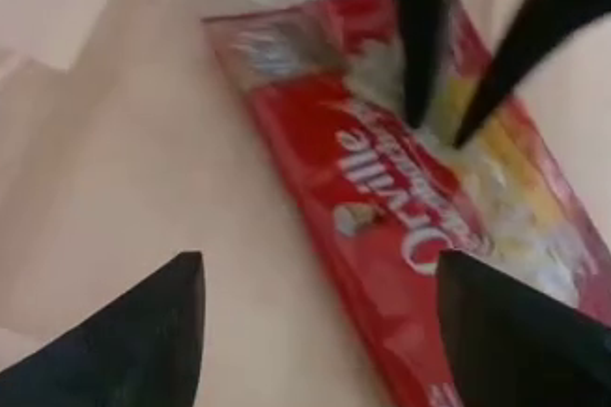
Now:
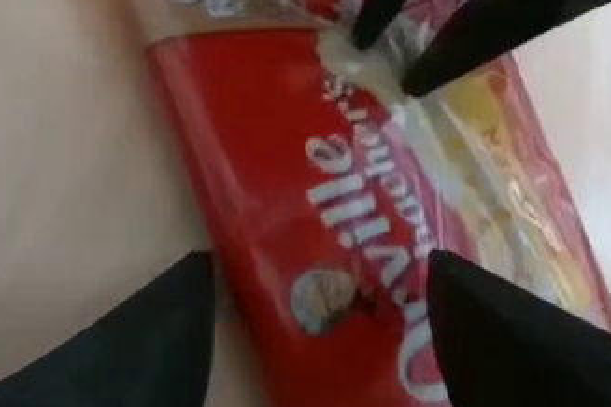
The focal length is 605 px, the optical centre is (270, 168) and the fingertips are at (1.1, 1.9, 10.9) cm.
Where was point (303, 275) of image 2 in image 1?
[338, 207]
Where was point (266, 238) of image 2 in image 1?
[315, 189]
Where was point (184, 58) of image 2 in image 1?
[263, 97]
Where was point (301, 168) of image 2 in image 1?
[334, 149]
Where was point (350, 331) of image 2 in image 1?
[372, 234]
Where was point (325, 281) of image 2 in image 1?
[354, 209]
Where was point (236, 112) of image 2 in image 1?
[298, 124]
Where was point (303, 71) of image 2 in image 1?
[334, 94]
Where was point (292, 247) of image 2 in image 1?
[330, 193]
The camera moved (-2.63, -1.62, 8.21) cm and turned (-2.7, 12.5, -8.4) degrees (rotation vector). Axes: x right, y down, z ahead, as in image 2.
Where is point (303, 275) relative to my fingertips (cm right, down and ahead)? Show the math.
In image 1: (338, 207)
Lens distortion: small
With the camera's turn undone = (338, 207) rotated by (2.7, -12.5, 8.4) degrees = (202, 178)
Parallax in x = 202 - 303 = -101 px
Pixels from centre = 202 - 270 = -68 px
Depth = (focal length * move right - pixels from centre * move ahead) / parallax = (605 * (-2.63) - (-68) * 8.21) / (-101) = (-1591.15 - (-558.28)) / (-101) = -1032.87 / (-101) = 10.2 cm
Right of the camera = (x - centre x) * depth / focal length = (303 - 270) * 10.2 / 605 = 0.6 cm
Down from the camera = (y - centre y) * depth / focal length = (275 - 168) * 10.2 / 605 = 1.8 cm
From the fingertips = (right, down, depth) - fingertips = (0.6, 1.8, 10.2) - (1.1, 1.9, 10.9) = (-0.5, -0.1, -0.7) cm
Between the fingers? yes
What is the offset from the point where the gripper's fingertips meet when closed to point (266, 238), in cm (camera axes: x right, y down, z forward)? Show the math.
In image 1: (315, 189)
Lens distortion: small
With the camera's turn undone = (315, 189) rotated by (2.7, -12.5, 8.4) degrees = (181, 157)
Parallax in x = 181 - 266 = -85 px
Pixels from centre = 181 - 270 = -89 px
Depth = (focal length * move right - pixels from centre * move ahead) / parallax = (605 * (-2.63) - (-89) * 8.21) / (-85) = (-1591.15 - (-730.69)) / (-85) = -860.46 / (-85) = 10.1 cm
Right of the camera = (x - centre x) * depth / focal length = (266 - 270) * 10.1 / 605 = -0.1 cm
Down from the camera = (y - centre y) * depth / focal length = (238 - 168) * 10.1 / 605 = 1.2 cm
From the fingertips = (right, down, depth) - fingertips = (-0.1, 1.2, 10.1) - (1.1, 1.9, 10.9) = (-1.2, -0.7, -0.8) cm
Between the fingers? yes
